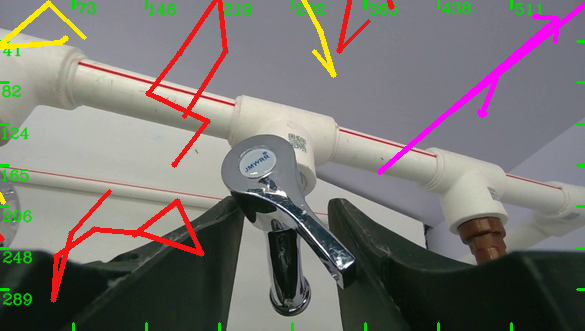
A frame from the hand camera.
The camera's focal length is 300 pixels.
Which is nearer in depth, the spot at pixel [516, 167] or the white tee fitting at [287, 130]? The white tee fitting at [287, 130].
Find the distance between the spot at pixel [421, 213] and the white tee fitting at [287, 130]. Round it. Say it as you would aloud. Sixty-seven centimetres.
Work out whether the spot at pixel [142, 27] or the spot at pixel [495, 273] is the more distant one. The spot at pixel [142, 27].
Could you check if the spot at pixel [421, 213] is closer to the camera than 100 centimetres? Yes.
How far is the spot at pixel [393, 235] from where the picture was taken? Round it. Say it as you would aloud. Nine centimetres.
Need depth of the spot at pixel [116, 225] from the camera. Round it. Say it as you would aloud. Forty-nine centimetres.
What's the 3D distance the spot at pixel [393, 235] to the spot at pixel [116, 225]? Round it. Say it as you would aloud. Fifty-one centimetres.
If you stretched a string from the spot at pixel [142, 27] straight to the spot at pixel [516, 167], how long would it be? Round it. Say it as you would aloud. Seventy-eight centimetres.
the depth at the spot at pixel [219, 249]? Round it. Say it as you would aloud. Ten centimetres.
